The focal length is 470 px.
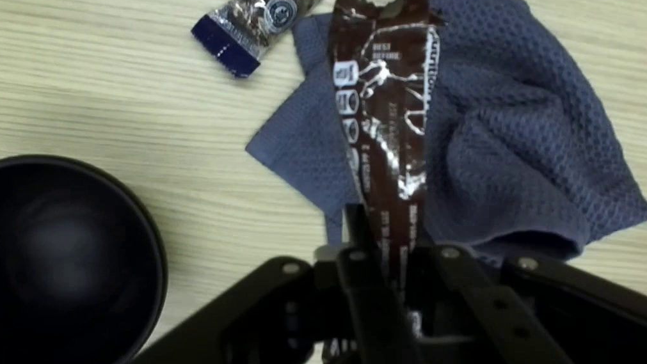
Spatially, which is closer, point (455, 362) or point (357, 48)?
point (455, 362)

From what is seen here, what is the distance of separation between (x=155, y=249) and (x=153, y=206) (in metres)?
0.07

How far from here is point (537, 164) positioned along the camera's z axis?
26.1 cm

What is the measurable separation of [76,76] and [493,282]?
0.861 ft

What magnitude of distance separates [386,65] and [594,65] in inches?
9.88

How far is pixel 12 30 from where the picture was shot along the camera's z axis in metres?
0.27

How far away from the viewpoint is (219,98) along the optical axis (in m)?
0.29

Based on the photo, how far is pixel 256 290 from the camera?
0.363 feet

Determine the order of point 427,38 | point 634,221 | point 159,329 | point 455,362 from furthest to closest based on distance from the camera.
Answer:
1. point 159,329
2. point 634,221
3. point 427,38
4. point 455,362

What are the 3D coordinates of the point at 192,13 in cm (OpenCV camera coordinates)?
(-8.0, -10.3, 28.1)

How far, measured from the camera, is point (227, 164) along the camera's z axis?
0.29 m

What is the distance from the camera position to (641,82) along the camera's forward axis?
0.32m

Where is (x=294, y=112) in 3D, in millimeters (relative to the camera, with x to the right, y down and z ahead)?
(-18, -42, 286)

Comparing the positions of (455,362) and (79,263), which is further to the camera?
(79,263)

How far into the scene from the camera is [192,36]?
0.926 feet

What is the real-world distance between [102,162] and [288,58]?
13.2 cm

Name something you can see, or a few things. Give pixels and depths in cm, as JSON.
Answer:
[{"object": "crumpled grey-blue cloth", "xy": [525, 114], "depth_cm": 25.9}, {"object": "brown wrapped bar", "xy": [386, 126], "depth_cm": 13.2}, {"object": "black footed bowl", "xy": [39, 273], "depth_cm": 26.6}]

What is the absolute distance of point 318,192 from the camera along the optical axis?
295 mm
